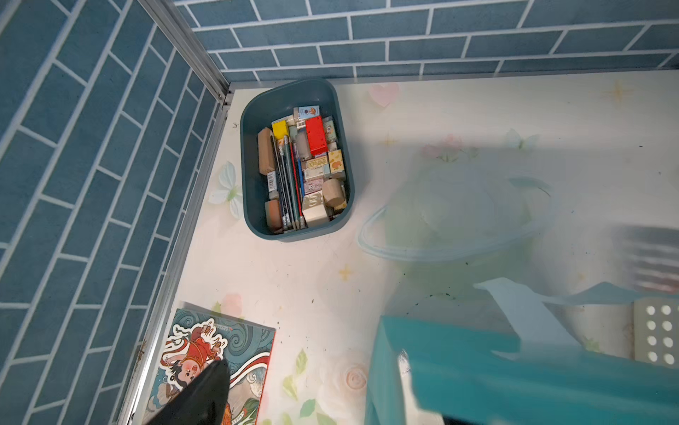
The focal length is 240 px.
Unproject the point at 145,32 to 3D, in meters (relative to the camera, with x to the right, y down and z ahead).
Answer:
(-0.311, -0.306, 0.397)

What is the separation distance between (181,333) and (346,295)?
268 millimetres

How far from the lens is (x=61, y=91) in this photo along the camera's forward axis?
31.9 cm

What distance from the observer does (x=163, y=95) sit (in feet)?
1.449

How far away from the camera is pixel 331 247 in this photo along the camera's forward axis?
1.204ft

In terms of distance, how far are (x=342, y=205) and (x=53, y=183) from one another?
0.395 metres

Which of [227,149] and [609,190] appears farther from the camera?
[227,149]

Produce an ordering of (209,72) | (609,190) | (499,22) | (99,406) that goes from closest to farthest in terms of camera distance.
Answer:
(609,190), (499,22), (99,406), (209,72)

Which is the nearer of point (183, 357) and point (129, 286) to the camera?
point (183, 357)

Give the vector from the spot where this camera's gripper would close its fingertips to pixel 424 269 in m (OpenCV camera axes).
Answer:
(0.129, 0.005, 0.236)

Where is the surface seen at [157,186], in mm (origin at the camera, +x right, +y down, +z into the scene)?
(-329, -74, 449)

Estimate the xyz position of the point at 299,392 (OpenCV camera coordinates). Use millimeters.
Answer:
(-43, 207, 322)

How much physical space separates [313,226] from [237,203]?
0.615ft

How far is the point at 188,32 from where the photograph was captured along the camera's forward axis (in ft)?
1.444

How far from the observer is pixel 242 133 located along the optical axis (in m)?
0.384

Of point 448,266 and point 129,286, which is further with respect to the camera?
point 129,286

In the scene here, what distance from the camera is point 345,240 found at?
0.366 metres

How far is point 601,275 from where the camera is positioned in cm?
29.0

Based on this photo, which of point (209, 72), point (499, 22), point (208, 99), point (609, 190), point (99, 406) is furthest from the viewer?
point (208, 99)

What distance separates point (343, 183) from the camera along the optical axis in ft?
1.228

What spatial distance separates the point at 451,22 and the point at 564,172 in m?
0.259

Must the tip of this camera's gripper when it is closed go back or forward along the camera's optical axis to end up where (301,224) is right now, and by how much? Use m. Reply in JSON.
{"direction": "forward", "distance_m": 0.260}

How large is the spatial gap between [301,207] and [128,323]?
1.223ft

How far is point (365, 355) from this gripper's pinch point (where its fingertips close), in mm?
251

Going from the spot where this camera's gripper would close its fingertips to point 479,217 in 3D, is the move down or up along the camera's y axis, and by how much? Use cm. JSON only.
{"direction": "up", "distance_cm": 6.4}

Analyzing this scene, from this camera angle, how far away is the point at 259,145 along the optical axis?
16.38 inches

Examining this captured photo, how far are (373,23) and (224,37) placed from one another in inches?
10.94
